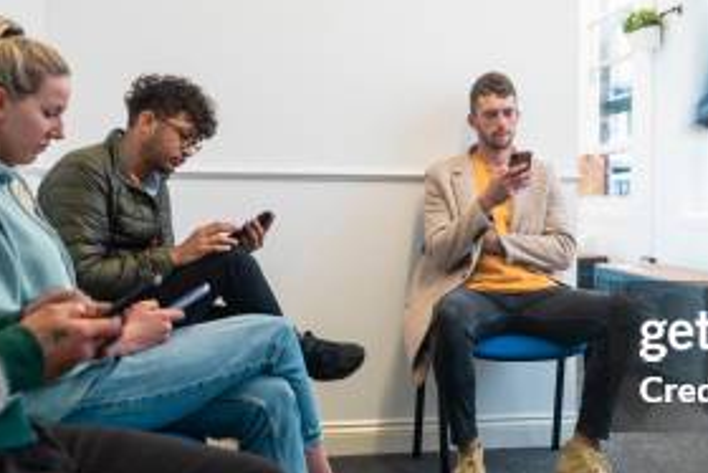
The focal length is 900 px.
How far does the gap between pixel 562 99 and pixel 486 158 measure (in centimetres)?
39

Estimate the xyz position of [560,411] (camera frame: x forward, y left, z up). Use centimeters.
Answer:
(309, -72, -60)

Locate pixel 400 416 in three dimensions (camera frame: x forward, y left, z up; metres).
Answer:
(3.19, -0.17, -0.62)

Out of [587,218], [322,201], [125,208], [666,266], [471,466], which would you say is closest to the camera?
[125,208]

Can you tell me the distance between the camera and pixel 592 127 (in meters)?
6.62

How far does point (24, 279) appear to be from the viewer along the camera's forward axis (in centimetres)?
137

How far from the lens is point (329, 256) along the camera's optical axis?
10.2 ft

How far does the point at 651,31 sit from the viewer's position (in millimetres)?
5087

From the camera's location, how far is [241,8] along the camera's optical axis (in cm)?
306

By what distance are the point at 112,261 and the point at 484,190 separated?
120 cm

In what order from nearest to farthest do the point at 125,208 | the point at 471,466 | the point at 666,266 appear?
the point at 125,208, the point at 471,466, the point at 666,266

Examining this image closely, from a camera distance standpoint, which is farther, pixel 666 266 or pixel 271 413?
pixel 666 266

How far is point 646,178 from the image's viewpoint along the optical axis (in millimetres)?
5276

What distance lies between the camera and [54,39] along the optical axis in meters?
3.01

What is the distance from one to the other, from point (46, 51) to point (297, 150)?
1624 mm

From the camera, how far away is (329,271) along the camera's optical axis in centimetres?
312

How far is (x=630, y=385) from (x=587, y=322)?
3.57 ft

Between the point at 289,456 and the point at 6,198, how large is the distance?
2.23 feet

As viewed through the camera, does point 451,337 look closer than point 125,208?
No

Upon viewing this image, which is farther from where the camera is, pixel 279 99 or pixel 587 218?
pixel 587 218

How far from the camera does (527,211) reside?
2.96m

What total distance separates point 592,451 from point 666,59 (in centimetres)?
312

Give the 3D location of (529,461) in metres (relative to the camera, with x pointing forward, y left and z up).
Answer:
(3.02, -0.59, -0.75)
